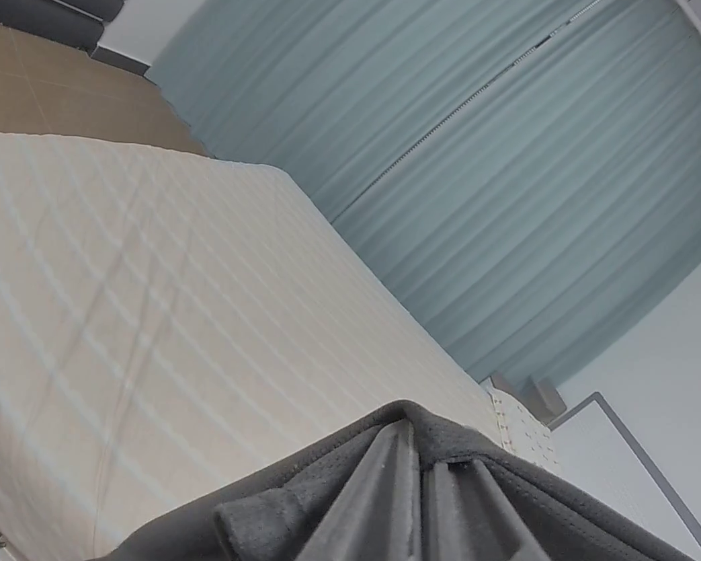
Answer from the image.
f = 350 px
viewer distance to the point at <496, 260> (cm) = 180.7
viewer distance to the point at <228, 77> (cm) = 188.5
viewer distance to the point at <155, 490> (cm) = 37.3
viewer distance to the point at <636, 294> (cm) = 166.3
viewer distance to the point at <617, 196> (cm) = 155.2
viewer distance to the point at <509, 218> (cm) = 173.1
